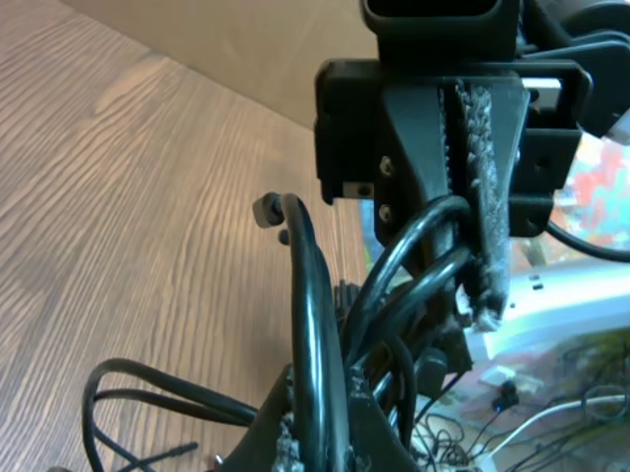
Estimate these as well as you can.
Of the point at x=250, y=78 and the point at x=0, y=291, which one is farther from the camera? The point at x=250, y=78
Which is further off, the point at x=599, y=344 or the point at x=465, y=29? The point at x=599, y=344
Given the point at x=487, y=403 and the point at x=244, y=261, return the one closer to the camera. The point at x=244, y=261
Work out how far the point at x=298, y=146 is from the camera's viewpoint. 79.0 centimetres
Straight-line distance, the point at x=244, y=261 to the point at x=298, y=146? 33.6 centimetres
